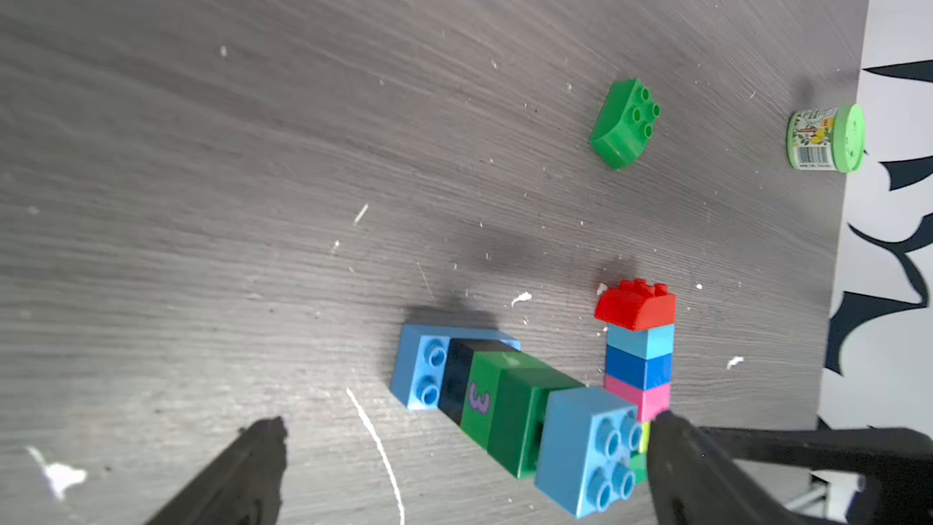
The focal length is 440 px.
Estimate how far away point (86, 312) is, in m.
0.144
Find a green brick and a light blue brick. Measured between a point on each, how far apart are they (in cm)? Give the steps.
Green brick: pixel (526, 386), depth ≈ 16.7 cm
Light blue brick: pixel (652, 344), depth ≈ 28.5 cm
Offset across the image ≈ 10.2 cm
Depth offset = 28.5 - 16.7 = 11.8 cm
Total distance = √(offset across the image² + depth offset²) = √(10.2² + 11.8²) = 15.6 cm
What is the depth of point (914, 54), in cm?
64.1
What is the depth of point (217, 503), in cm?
7.7
